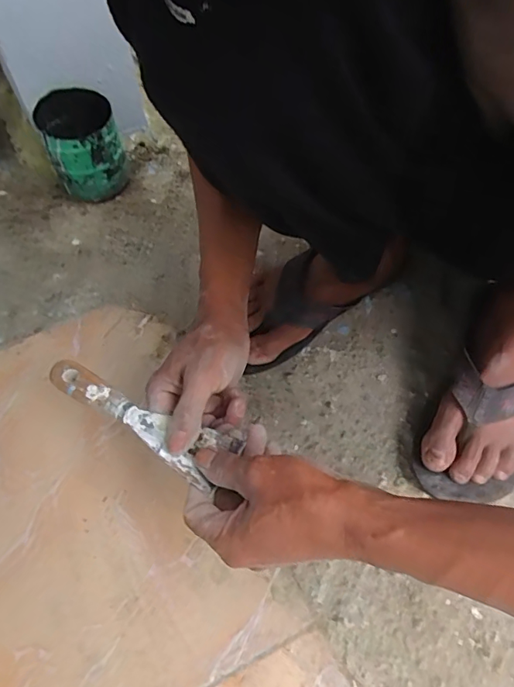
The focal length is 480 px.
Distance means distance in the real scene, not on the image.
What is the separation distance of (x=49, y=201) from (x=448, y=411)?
1.950 ft

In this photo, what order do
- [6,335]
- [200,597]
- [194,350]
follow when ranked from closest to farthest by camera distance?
[194,350] → [200,597] → [6,335]

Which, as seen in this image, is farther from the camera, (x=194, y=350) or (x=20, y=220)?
(x=20, y=220)

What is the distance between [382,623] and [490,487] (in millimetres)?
157

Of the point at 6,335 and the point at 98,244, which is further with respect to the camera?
the point at 98,244

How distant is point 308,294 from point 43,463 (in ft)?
1.069

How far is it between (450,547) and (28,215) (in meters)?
0.674

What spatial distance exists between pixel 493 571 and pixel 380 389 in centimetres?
30.9

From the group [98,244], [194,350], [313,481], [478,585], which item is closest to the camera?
[478,585]

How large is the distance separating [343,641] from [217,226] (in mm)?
370

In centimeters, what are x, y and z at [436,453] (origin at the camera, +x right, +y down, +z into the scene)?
(16.8, 10.3, 45.2)

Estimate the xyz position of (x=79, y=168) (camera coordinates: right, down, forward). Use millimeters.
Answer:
(-231, -227, 627)

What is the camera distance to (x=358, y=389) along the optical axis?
20.74 inches

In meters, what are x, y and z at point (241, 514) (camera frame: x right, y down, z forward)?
(-0.010, 0.106, 0.299)

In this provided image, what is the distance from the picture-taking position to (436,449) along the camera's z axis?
0.453 metres

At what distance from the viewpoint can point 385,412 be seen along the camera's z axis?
51.1 centimetres

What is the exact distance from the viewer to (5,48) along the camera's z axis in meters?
0.569

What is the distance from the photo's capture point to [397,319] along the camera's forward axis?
0.564 m

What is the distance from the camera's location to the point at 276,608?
421 millimetres

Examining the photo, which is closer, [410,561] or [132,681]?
[410,561]

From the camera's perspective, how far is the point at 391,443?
494 millimetres

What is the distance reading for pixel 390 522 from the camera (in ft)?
0.841

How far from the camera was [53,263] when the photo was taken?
0.632m
